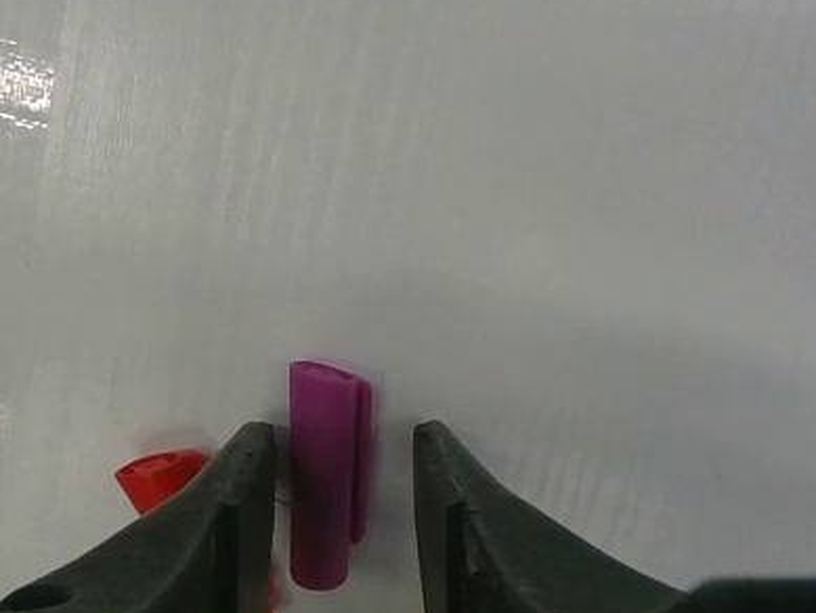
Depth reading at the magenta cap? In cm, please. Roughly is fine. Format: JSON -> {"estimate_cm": 15}
